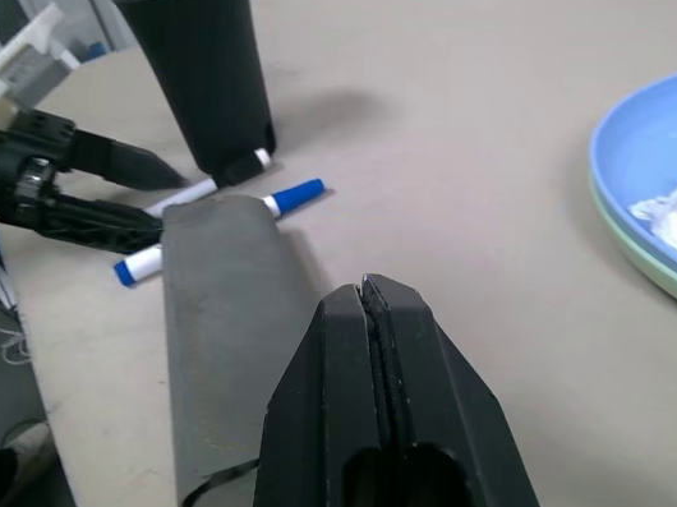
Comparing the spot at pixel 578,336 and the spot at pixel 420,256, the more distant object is the spot at pixel 420,256.
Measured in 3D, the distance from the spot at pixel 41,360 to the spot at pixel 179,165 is 173 millimetres.
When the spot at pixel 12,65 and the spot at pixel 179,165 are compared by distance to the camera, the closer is the spot at pixel 12,65.
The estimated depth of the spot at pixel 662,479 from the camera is 152 millimetres.
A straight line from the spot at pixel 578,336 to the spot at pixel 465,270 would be 56 millimetres long.
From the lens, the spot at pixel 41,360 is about 253 millimetres away.
